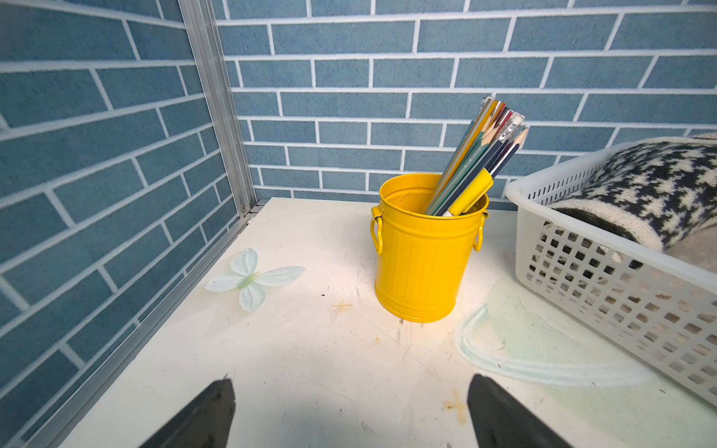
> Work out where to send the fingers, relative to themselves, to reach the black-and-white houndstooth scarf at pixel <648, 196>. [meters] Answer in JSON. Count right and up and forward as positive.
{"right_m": 0.263, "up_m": 0.017, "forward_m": 0.151}
